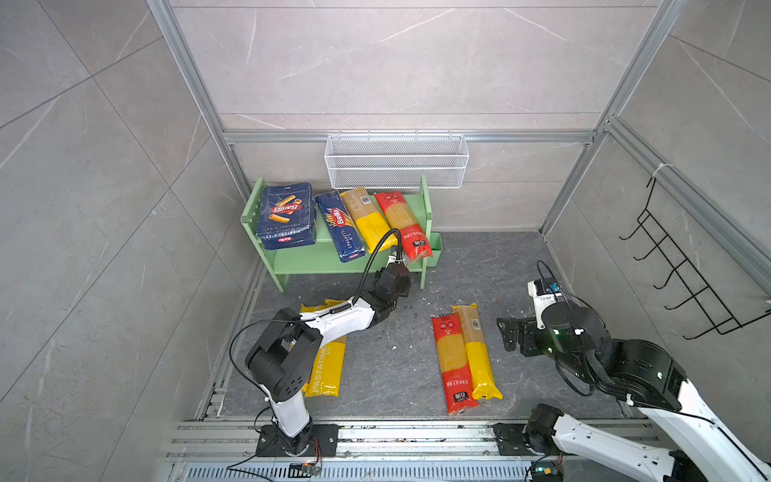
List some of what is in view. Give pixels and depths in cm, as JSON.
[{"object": "black wire hook rack", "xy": [725, 322], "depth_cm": 59.1}, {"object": "white wire mesh basket", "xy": [348, 166], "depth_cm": 95.2}]
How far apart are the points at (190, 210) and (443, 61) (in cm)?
80.1
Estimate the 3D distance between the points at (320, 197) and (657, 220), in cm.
91.6
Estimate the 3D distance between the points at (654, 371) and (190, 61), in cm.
116.2
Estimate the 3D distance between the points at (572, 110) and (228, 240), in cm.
117.8
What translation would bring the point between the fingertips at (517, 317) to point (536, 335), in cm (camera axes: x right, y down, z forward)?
-1.0, 1.1, -10.3
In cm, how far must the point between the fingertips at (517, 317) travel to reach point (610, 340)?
21.4
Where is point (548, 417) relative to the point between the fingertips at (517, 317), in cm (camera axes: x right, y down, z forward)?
7.4, 22.7, 1.0
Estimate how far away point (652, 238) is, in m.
0.77
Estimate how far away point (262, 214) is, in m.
0.81
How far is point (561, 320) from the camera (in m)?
0.43
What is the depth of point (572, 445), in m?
0.60
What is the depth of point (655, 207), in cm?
76.6
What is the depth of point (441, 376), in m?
0.85
